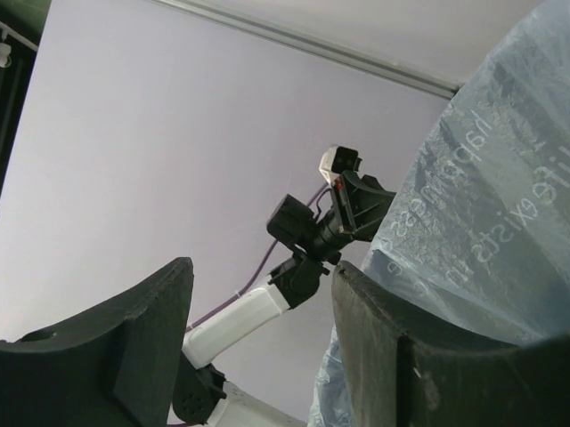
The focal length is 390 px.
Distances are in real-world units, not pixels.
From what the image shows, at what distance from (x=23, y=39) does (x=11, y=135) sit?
0.620 meters

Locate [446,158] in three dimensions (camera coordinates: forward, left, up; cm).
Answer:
(20.1, -8.3, 2.8)

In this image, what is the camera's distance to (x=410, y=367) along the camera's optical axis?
6.8 cm

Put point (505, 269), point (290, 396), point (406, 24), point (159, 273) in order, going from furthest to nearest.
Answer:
point (290, 396) → point (406, 24) → point (505, 269) → point (159, 273)

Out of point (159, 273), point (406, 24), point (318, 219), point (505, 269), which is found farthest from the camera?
point (406, 24)

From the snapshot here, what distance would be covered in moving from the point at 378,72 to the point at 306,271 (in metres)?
0.542

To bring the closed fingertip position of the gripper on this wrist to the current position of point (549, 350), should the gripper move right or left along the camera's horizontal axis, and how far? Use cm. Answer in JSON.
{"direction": "right", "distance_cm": 3.7}

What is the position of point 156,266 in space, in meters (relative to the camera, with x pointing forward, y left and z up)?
(0.900, 0.306, -0.126)

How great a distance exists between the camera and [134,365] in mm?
84

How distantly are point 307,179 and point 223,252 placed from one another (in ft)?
0.864

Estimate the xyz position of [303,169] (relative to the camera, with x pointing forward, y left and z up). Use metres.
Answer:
(0.915, -0.042, 0.104)

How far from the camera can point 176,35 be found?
85.9 cm

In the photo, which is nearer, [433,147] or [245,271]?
[433,147]

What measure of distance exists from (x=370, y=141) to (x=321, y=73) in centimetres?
19.6

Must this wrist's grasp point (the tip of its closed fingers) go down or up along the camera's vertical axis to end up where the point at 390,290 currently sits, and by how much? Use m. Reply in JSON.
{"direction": "down", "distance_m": 0.027}

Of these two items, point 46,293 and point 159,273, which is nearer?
point 159,273

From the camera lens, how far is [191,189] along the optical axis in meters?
0.892

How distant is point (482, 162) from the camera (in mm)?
189

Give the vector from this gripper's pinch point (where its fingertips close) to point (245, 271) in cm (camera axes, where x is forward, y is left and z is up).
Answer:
(77.4, 8.6, -12.0)

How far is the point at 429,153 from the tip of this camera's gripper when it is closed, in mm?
115

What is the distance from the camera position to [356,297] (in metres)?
0.106

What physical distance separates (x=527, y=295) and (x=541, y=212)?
4.3 centimetres

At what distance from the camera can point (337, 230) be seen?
1.841ft

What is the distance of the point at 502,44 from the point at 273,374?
93.4 cm

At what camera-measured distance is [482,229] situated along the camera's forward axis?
0.640 ft

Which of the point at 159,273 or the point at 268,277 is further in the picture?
the point at 268,277

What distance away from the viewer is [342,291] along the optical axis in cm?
12.5
